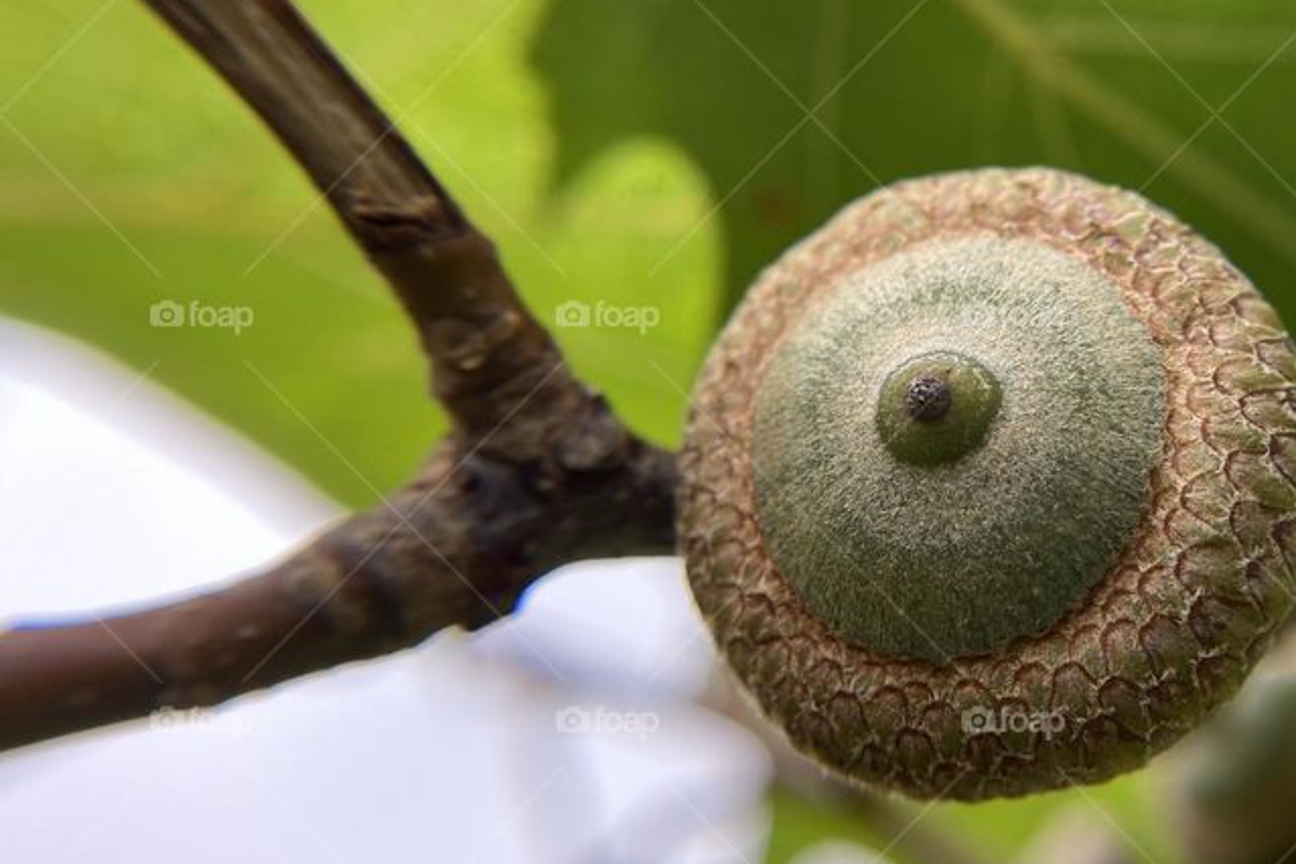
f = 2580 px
What's the camera depth reading for the spot at pixel (1173, 439)?
[a] 33 millimeters
[b] 68 millimeters
Answer: b
Check which of the acorn at (994, 485) and the spot at pixel (380, 347) is farther from the camera.
[a] the acorn at (994, 485)
[b] the spot at pixel (380, 347)
Answer: b
What's the range from the camera to the spot at pixel (491, 191)?
[a] 253 millimeters
[b] 86 millimeters
[c] 434 millimeters
[d] 147 millimeters
Answer: b
Checking: how far is the spot at pixel (9, 92) from my camera right now?
[a] 85 millimeters
[b] 49 millimeters
[c] 29 millimeters
[d] 145 millimeters
Answer: a
Estimate how far the spot at pixel (491, 191) lies from the acorn at (994, 485) in the physical scene.
[a] 27 millimeters
[b] 46 millimeters
[c] 79 millimeters
Answer: a
Compute the norm of the vector from the spot at pixel (9, 92) to the spot at pixel (380, 347).
Answer: 15 millimeters.
